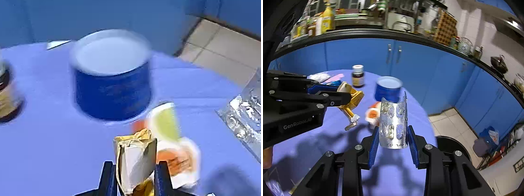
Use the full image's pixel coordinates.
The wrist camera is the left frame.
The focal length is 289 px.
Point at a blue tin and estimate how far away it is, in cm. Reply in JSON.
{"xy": [111, 80], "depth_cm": 23.3}
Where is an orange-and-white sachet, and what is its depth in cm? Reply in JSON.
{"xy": [179, 150], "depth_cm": 19.8}
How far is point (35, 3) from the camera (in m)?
0.520
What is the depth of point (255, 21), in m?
1.341
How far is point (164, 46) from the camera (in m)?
1.149
